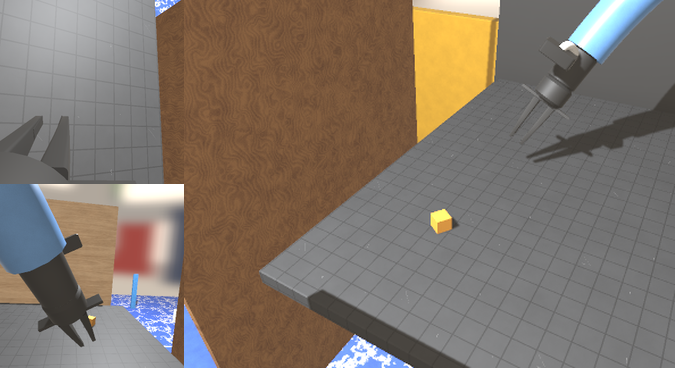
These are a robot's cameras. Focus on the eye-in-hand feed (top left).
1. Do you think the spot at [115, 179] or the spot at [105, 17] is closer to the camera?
the spot at [115, 179]
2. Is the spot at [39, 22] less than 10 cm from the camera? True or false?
false
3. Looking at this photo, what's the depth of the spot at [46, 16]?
26.2 cm
